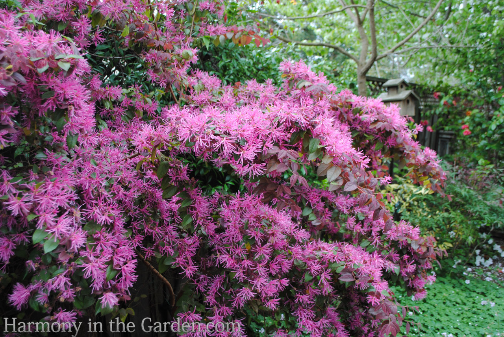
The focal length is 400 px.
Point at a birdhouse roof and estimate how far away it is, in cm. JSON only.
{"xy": [397, 96], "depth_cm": 295.1}
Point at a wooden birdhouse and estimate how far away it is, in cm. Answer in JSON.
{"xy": [401, 97], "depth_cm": 292.5}
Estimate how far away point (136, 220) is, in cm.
151.1
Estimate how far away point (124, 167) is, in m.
1.447
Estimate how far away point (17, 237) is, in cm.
123.6
